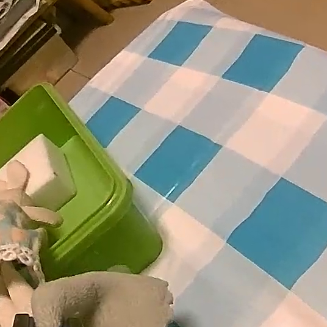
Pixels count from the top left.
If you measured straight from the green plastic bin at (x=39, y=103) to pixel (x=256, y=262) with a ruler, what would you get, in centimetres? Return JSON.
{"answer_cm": 25.4}
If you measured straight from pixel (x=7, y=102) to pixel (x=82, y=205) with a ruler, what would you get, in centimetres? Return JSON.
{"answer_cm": 93.4}
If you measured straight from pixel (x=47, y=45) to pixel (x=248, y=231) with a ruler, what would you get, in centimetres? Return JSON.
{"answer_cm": 106.0}
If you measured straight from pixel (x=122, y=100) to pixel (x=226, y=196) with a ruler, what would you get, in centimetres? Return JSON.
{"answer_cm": 18.0}
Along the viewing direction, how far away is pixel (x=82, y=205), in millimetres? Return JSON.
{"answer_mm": 367}
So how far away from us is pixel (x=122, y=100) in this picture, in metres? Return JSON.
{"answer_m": 0.437}
